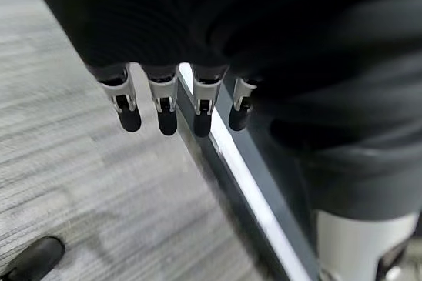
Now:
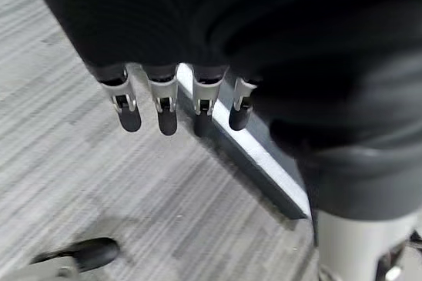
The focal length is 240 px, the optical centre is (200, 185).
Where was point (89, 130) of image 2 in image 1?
[108, 149]
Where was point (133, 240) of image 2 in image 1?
[114, 273]
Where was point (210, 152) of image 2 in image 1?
[218, 204]
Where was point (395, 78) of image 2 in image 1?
on the gripper
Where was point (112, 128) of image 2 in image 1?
[130, 153]
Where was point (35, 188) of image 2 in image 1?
[33, 192]
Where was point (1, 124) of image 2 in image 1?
[24, 120]
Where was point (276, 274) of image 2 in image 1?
out of view
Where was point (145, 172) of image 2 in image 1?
[148, 204]
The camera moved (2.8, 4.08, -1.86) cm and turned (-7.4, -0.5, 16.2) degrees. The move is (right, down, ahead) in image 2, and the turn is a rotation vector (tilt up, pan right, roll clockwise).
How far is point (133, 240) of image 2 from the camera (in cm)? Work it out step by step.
Same point in image 1: (114, 273)
Lens distortion: small
With the camera's turn undone = (114, 273) rotated by (7.4, 0.5, -16.2) degrees = (142, 258)
Disparity in y = 258 − 240 = 18 px
Pixels from centre = 258 − 185 = 73 px
Depth = (focal length × move down − pixels from centre × move ahead) / disparity = (240 × 4.08 − 73 × (-1.86)) / 18 = (979.2 − (-135.78)) / 18 = 1114.98 / 18 = 61.9 cm
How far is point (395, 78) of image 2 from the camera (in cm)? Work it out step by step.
Same point in image 1: it moves with the camera, so can't triangulate
Depth ≈ 3.6 cm
